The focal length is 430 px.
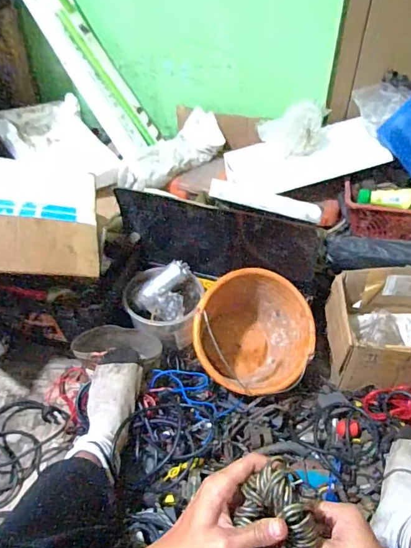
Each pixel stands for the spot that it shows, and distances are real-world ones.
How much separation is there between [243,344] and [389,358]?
1.077 feet

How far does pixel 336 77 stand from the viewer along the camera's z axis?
1.022 m

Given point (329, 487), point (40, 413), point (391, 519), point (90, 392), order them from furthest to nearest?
point (40, 413)
point (90, 392)
point (329, 487)
point (391, 519)

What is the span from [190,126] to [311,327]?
1.938ft

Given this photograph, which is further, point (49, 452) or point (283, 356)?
point (283, 356)

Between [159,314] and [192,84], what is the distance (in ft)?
1.780

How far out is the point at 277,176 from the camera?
95.1 cm

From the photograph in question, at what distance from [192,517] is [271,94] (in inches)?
37.05

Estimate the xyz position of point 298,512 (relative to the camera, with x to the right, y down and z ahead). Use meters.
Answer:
(0.074, 0.192, 0.308)

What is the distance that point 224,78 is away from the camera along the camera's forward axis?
1061 millimetres

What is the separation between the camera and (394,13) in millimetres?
930

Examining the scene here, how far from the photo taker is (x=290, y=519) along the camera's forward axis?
1.010 feet

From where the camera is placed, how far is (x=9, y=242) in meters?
0.751

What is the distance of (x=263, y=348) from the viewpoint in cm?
99.9

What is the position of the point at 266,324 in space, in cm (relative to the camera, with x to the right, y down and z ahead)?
(14.3, 12.4, 98.3)

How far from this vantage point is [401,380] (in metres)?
0.799

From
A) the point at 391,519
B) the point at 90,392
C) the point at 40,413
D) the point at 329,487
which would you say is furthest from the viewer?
the point at 40,413

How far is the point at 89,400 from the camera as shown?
0.817 m

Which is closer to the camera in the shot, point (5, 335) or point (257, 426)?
point (257, 426)

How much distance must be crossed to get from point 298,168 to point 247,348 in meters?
0.403

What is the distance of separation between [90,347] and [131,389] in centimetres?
15.4

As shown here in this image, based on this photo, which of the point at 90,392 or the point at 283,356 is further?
the point at 283,356

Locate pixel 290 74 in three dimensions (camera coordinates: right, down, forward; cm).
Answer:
(19.0, -41.1, 100.6)
